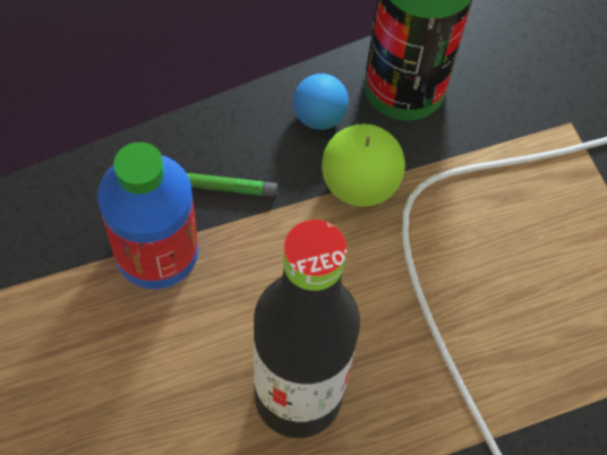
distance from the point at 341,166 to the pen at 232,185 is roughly 88 mm
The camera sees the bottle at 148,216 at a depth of 628 mm.
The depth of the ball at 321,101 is 743 mm.
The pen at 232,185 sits 741 mm from the camera.
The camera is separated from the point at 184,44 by 1194 mm.
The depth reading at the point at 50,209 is 736 mm.
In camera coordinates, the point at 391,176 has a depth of 709 mm.
